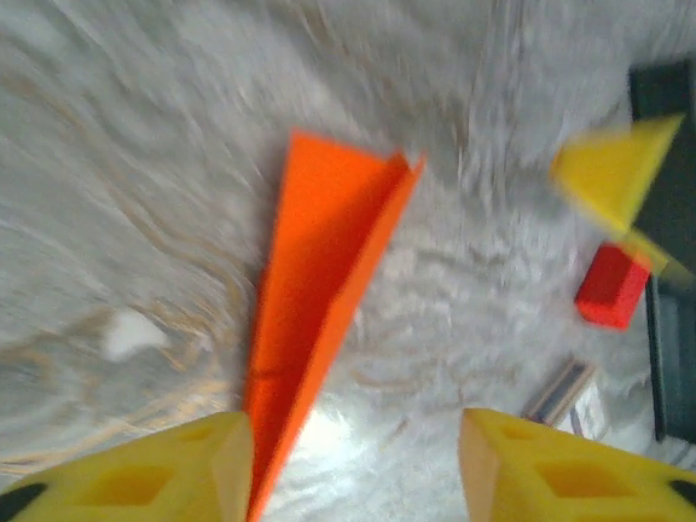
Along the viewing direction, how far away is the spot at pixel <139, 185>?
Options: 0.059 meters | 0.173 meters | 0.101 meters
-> 0.173 meters
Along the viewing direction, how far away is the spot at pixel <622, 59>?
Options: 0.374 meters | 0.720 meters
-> 0.374 meters
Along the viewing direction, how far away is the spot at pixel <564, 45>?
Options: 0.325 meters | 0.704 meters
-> 0.325 meters
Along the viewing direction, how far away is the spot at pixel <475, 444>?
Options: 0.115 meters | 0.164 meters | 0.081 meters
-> 0.081 meters
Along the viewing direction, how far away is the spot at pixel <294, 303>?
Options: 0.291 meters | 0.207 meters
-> 0.207 meters
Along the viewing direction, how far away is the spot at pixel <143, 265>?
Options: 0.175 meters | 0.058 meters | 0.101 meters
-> 0.175 meters
